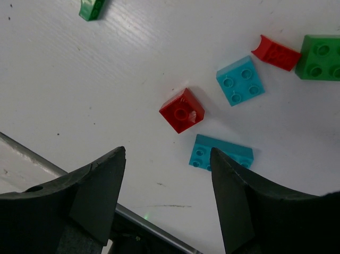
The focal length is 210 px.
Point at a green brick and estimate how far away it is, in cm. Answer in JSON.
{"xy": [321, 57], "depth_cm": 15.3}
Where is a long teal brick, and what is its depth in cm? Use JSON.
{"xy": [223, 145], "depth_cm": 22.7}
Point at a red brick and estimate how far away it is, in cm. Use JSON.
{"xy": [181, 110], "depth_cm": 20.4}
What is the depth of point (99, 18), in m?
0.19
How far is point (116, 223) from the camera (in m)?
0.35
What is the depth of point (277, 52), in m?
0.16
